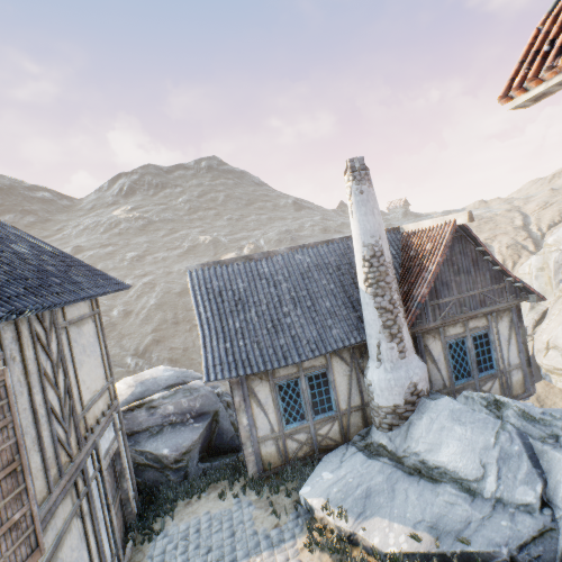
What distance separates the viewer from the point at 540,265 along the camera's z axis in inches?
1386

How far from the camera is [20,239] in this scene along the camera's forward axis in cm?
886

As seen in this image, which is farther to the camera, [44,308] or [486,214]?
[486,214]

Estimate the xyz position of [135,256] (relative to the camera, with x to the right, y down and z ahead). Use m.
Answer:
(-24.92, -4.45, 63.68)

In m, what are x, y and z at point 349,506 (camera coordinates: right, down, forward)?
(1.49, 4.79, 8.01)

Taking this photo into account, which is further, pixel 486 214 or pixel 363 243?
pixel 486 214

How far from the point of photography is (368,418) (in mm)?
10849

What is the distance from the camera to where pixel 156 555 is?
849 centimetres

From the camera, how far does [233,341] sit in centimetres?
1018

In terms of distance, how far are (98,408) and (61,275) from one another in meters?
3.07

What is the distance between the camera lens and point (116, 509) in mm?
8481

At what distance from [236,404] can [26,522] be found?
5.96m

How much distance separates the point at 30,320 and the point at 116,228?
8017 centimetres

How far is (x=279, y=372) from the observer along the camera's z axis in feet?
33.7

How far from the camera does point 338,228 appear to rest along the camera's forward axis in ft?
254

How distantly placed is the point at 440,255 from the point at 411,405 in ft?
13.5

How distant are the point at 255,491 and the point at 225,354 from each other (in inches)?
139

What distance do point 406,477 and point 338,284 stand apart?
542 cm

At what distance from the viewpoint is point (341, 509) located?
25.6 ft

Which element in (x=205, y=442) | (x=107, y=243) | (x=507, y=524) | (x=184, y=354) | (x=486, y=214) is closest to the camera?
(x=507, y=524)

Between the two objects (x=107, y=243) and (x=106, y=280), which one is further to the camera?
(x=107, y=243)

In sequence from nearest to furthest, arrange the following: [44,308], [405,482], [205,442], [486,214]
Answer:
[44,308]
[405,482]
[205,442]
[486,214]

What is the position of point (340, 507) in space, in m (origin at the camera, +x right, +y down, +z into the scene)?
(1.29, 4.77, 7.95)
